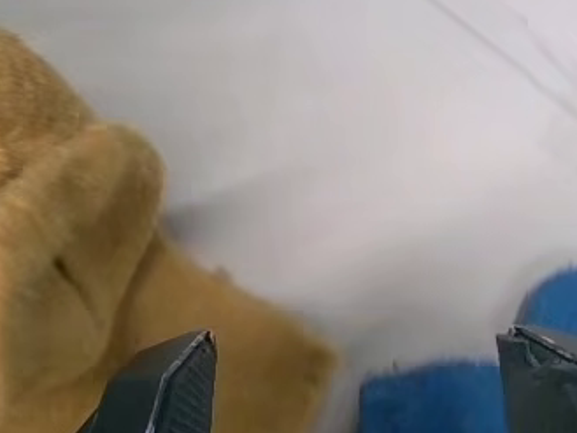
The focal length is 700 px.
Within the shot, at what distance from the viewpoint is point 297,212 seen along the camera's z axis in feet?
0.672

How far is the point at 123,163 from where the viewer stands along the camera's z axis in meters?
0.123

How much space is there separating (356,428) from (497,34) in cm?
18.7

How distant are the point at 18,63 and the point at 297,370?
88mm

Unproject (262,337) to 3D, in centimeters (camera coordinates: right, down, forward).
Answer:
(-0.6, 2.9, 16.3)

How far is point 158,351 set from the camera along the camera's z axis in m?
0.090

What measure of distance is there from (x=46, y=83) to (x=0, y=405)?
5.4 cm

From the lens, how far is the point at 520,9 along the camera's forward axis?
0.296 meters

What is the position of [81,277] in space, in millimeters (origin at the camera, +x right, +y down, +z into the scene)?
(-37, 11, 123)

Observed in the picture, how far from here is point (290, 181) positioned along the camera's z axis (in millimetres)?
213

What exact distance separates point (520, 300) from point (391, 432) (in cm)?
7.0

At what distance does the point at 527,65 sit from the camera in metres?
0.273

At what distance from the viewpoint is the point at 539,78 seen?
0.884 feet

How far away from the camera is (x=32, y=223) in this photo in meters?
0.105

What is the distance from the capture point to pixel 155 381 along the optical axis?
77 millimetres

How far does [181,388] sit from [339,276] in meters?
0.116

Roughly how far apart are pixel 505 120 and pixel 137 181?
16.3 cm

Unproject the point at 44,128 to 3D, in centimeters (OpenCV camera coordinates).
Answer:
(-4.0, -1.4, 11.6)
